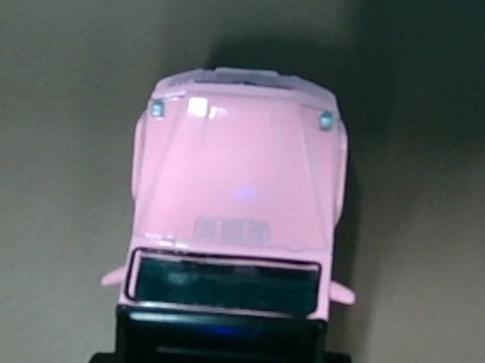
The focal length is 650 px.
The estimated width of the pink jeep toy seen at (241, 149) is 0.050 m.
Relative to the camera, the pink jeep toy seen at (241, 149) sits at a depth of 0.150 m.
